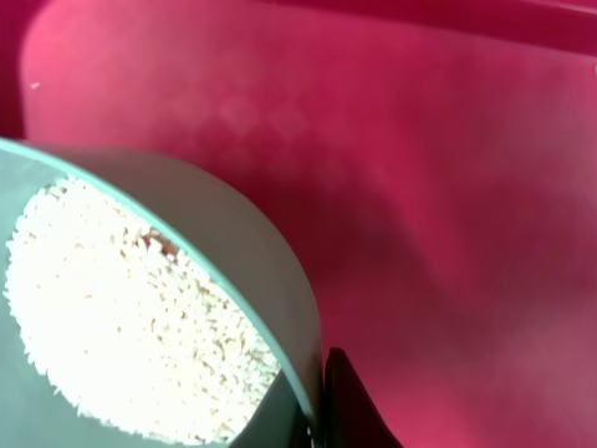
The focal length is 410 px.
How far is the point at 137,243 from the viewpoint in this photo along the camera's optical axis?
0.320 feet

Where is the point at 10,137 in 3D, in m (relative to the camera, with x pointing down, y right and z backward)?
(-0.030, -0.099, -0.144)

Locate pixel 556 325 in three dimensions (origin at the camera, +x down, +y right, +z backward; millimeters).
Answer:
(48, 123, -183)

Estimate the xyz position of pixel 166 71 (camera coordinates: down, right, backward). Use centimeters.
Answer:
(-5.2, -4.5, -14.0)

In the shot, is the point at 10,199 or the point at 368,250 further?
the point at 368,250

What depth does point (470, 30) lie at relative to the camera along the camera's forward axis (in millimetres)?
136

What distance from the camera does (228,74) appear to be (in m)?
0.141

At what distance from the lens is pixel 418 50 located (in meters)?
0.139

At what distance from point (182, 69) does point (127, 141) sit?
0.033m

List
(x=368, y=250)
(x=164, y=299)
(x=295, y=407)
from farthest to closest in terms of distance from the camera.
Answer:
(x=368, y=250), (x=164, y=299), (x=295, y=407)

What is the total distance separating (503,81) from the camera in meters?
0.144

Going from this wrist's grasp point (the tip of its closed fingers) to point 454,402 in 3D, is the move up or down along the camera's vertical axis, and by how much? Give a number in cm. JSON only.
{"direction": "down", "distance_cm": 5.6}

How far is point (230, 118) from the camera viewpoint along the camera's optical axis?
146 millimetres

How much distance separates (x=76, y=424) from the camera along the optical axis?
111 millimetres

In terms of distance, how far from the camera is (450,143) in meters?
0.151

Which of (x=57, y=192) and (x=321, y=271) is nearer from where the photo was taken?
(x=57, y=192)

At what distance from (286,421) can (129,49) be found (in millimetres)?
128

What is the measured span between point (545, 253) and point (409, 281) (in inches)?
2.40

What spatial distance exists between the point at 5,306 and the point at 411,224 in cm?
13.5

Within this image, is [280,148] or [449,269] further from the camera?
[449,269]

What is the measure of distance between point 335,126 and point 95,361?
0.106 meters

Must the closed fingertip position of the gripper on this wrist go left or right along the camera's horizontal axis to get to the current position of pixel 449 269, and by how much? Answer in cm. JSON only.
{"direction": "right", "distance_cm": 6.1}

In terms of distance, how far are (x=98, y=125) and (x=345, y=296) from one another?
0.116 meters

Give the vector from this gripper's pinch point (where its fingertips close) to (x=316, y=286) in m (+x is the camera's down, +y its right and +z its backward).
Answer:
(-0.007, 0.003, -0.077)

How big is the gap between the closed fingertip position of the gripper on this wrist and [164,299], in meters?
0.040

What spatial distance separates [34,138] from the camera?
0.147 meters

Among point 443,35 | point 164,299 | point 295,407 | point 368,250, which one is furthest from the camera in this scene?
point 368,250
